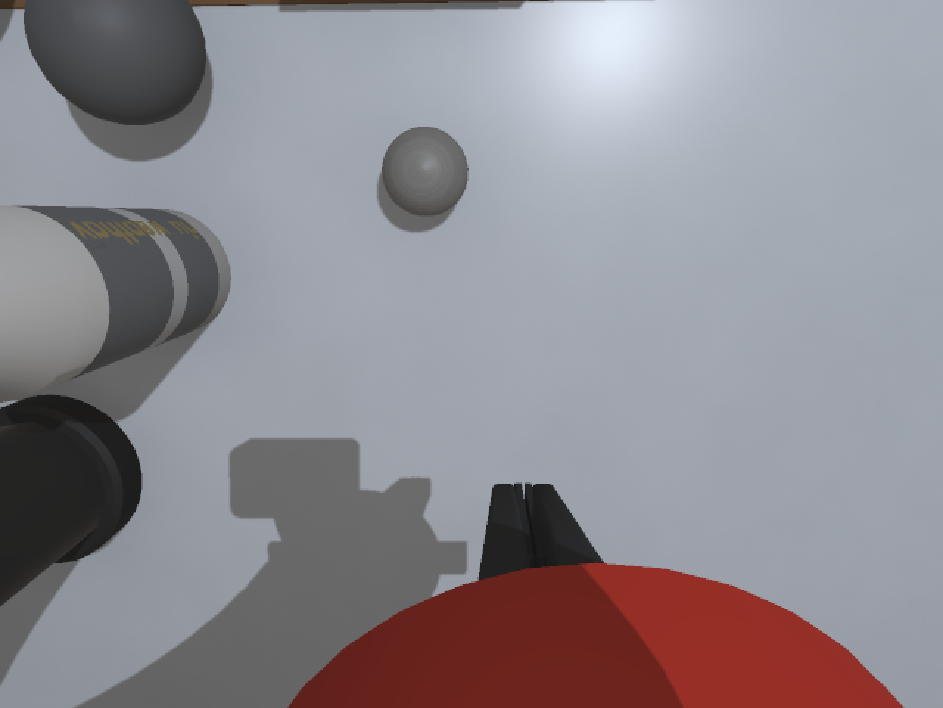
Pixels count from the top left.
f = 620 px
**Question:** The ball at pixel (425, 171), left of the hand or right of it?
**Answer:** left

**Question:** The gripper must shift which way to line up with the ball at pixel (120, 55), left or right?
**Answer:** left

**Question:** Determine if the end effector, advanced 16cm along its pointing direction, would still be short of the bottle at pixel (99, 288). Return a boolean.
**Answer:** False

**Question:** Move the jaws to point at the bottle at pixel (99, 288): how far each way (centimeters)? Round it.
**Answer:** left by 14 / up by 5

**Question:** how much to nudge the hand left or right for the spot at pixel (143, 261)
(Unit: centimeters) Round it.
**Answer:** left by 14

